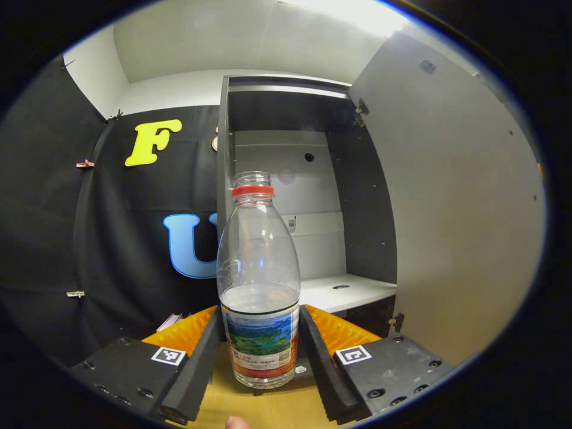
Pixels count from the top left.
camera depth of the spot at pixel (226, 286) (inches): 4
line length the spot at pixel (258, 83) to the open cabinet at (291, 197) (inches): 16
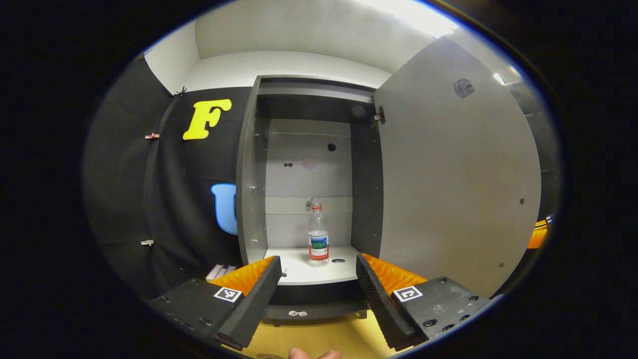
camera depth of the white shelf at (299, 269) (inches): 16
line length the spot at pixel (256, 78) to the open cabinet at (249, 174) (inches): 12
